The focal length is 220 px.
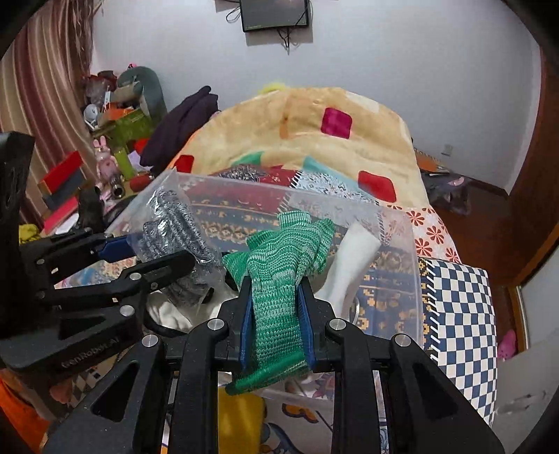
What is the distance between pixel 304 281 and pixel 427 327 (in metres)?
0.17

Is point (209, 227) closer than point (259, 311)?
No

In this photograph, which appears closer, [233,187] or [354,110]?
[233,187]

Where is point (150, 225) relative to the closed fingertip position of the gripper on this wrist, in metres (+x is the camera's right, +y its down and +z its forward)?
(-0.089, -0.041, 0.008)

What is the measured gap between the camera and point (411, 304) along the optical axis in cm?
11.7

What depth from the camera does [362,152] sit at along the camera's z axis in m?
0.50

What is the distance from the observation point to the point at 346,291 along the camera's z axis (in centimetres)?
11.5

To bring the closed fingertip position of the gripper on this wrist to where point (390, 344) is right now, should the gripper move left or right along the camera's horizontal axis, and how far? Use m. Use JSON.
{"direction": "right", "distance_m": 0.043}

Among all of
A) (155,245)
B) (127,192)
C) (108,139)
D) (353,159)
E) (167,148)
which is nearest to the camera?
(155,245)

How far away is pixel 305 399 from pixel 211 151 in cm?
62.3

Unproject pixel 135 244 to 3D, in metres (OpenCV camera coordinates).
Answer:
(-0.101, 0.009, 0.135)

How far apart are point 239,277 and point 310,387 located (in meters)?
0.11

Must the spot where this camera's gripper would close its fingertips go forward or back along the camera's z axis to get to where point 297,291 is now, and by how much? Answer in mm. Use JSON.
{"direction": "back", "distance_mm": 26}

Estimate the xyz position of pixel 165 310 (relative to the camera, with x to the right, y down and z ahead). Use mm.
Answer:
(-86, 63, 149)

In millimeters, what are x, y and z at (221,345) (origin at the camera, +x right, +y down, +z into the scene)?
(-19, 42, 69)

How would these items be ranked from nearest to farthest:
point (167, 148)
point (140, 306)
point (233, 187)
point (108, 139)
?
point (140, 306) < point (233, 187) < point (167, 148) < point (108, 139)

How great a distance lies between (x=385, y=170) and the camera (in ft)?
1.54

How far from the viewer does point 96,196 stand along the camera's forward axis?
605 mm

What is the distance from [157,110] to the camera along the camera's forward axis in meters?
1.32

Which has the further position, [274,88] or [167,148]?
[274,88]

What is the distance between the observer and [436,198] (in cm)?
100.5

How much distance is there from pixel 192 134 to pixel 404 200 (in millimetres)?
682

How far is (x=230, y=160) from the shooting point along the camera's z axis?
21.71 inches

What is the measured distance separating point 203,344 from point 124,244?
11.4cm

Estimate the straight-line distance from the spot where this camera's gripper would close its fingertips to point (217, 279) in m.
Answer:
0.05

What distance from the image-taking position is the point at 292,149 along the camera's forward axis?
47.1cm

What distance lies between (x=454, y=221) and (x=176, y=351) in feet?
4.87
